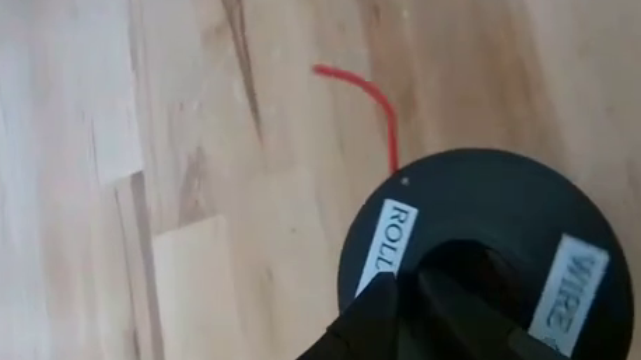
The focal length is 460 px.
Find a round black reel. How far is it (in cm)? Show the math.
Position in the image: (494, 217)
Edge pixels: (358, 214), (630, 283)
Apparent size = √((630 - 358)² + (283 - 214)²) = 281 px
Actual size ≈ 6.2 cm
Distance = focal length × actual size / apparent size = 460 × 6.2 / 281 = 10.1 cm
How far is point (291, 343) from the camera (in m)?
0.164
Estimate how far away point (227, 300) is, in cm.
18.0
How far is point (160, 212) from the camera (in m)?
0.201
